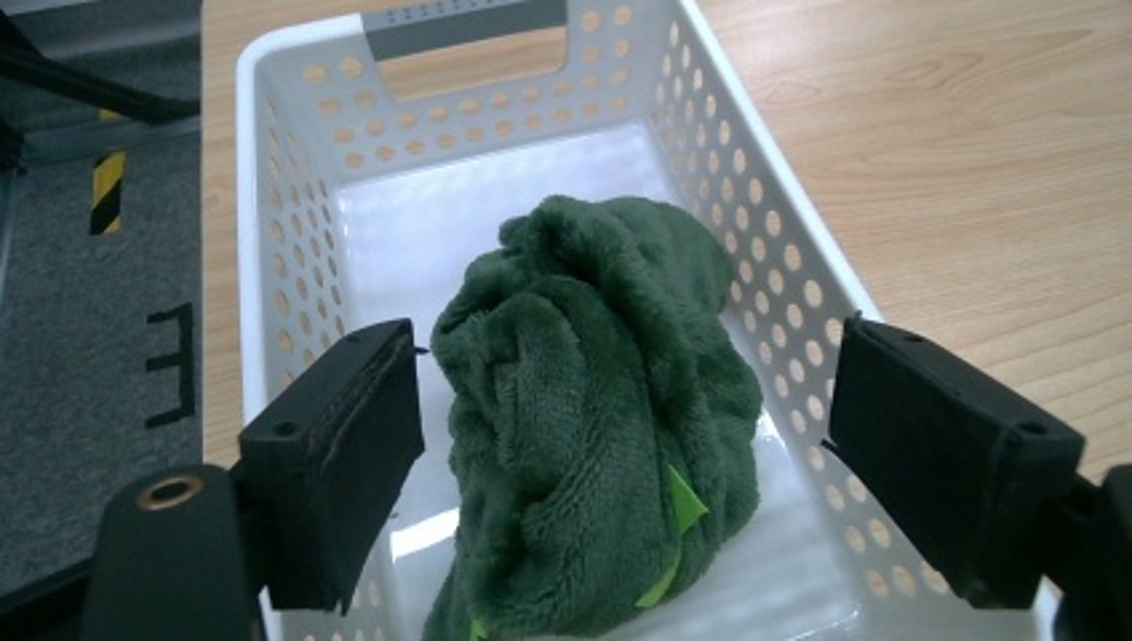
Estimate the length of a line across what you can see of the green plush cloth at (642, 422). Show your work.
Real span ≈ 9.7 cm
Endpoints: (452, 417), (754, 425)
Apparent span = √((754 − 452)² + (425 − 417)²) = 302 px
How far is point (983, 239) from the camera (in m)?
0.263
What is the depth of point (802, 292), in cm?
18.6
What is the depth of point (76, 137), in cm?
107.6
